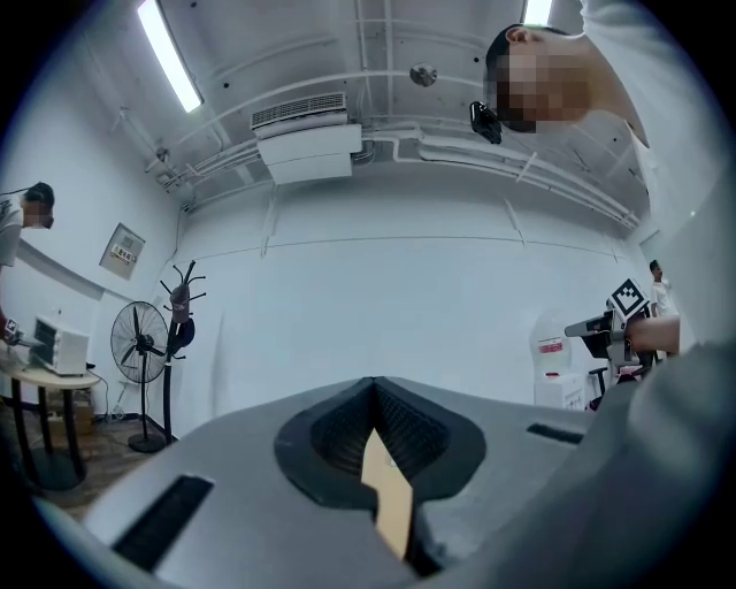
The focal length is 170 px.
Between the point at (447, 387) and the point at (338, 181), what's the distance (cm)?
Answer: It comes to 236.1 centimeters.
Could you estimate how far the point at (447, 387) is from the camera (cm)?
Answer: Maybe 106.3 centimeters.
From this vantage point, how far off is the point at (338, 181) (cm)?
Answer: It's 189.1 centimeters away.
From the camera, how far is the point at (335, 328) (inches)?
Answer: It's roughly 49.5 inches from the lens.
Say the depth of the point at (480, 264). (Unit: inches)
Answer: About 54.7 inches.
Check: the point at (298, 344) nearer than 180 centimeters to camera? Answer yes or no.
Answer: yes
